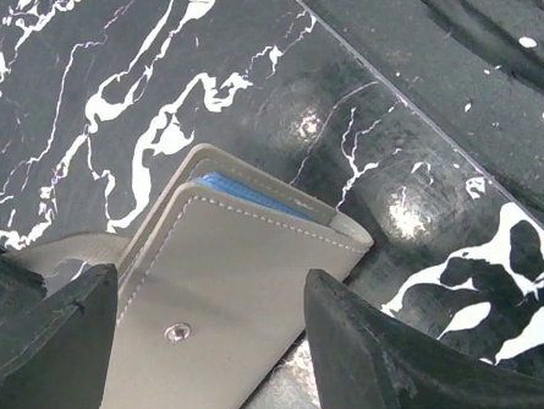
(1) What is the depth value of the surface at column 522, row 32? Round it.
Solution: Looks like 7 inches.
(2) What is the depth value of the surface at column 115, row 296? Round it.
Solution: Looks like 6 inches.
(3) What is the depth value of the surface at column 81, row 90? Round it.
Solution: Looks like 10 inches.
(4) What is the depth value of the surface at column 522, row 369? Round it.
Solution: Looks like 7 inches.
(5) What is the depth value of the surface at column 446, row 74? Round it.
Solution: Looks like 7 inches.
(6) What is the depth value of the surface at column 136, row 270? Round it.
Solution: Looks like 6 inches.
